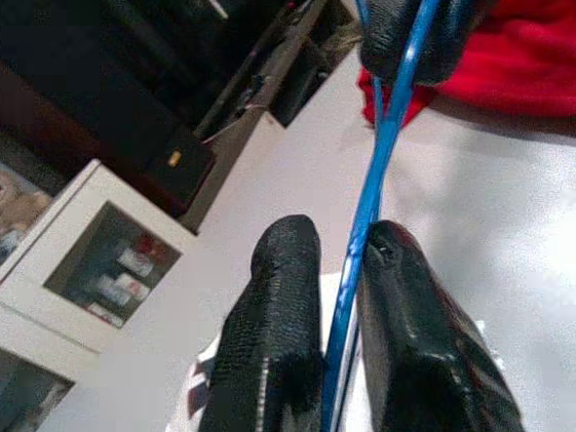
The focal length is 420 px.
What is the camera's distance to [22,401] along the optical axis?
0.83 meters

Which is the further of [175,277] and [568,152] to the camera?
[175,277]

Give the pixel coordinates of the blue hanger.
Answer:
[380,154]

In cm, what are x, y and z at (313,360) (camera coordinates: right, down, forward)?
(0.4, 2.1, 6.1)

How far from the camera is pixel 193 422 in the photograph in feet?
0.98

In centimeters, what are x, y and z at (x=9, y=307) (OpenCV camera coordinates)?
(-54.5, 17.9, 83.0)

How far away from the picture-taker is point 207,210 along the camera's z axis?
3.962 feet

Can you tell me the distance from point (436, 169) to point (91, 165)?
2.863 ft

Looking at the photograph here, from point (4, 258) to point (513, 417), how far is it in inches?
39.91

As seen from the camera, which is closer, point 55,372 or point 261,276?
point 261,276

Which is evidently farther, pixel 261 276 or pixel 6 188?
pixel 6 188

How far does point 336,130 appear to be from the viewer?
592 millimetres

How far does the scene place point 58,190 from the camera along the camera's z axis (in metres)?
1.27

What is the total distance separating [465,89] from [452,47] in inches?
11.86

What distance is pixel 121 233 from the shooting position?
1.05 m

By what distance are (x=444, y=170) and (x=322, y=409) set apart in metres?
0.33

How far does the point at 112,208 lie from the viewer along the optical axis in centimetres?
101.1

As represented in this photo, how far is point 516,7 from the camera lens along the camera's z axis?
0.39 metres
